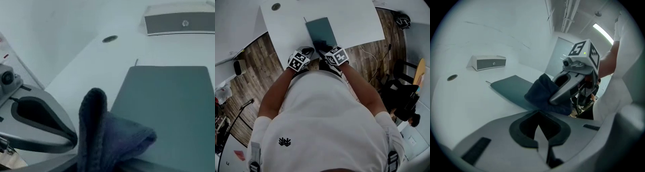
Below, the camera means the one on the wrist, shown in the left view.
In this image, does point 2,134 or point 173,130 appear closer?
point 2,134

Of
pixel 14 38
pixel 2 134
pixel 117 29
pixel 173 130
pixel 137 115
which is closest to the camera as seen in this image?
pixel 2 134

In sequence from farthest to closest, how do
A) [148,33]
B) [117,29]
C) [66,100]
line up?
1. [117,29]
2. [148,33]
3. [66,100]

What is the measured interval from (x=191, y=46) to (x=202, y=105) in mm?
197

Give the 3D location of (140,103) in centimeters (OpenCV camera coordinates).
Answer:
(4.9, 2.5, 16.7)

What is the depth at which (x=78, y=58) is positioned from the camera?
0.419 metres

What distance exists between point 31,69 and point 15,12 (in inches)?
24.99

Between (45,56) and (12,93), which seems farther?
(45,56)

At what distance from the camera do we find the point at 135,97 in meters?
0.180

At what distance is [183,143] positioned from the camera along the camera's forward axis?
0.105 metres

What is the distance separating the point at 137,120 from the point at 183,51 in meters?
0.220

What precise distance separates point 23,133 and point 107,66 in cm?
25.0

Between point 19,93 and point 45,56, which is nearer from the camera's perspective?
point 19,93

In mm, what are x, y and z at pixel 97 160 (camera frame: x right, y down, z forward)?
(-6, 51, 69)

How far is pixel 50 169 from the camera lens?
2.48 inches

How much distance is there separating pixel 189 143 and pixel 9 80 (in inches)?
9.00

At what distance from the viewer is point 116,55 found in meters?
0.338

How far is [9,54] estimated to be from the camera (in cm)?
95.4

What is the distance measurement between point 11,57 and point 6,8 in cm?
51.8

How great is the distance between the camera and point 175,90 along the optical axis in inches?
6.49

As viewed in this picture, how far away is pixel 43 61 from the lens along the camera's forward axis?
934mm

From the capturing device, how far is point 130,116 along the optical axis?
0.155 meters

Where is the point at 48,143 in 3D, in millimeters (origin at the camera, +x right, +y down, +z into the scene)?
(-64, 63, 106)
